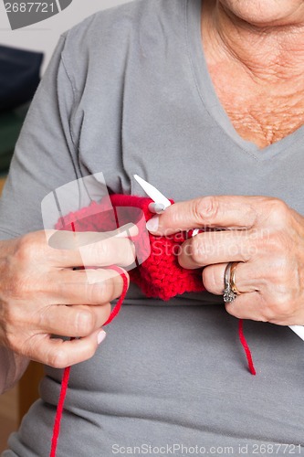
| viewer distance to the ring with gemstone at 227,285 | 743 millimetres |
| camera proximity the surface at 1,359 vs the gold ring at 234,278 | The gold ring at 234,278 |
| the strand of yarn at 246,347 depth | 791 millimetres |
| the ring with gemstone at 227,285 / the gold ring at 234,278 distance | 8 millimetres |
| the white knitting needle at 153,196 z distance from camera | 757 millimetres |
